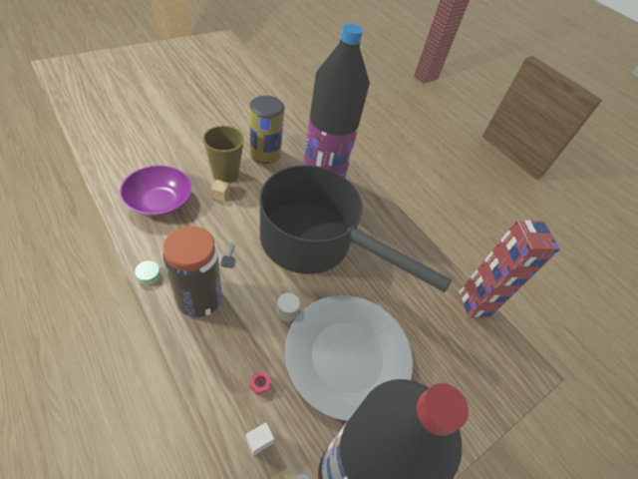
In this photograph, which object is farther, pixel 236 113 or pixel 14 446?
pixel 14 446

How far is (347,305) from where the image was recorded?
643 millimetres

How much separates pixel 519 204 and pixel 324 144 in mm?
1610

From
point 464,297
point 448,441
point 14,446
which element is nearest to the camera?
point 448,441

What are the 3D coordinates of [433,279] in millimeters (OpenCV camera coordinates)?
(161, 57, 568)

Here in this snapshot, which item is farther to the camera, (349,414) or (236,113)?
(236,113)

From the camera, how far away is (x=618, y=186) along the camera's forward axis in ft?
7.134

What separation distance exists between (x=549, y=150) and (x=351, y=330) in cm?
183.5

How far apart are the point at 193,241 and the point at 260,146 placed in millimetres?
336

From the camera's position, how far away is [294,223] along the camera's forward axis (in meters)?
0.745

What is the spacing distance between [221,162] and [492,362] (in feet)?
1.866

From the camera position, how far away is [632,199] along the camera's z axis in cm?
212.2

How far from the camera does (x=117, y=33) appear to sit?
2414mm

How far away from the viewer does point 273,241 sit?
647mm

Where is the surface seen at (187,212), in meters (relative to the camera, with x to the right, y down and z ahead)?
(-0.238, -0.050, 0.732)

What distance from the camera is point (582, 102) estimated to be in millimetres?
1786

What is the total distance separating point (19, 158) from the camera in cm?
171.6
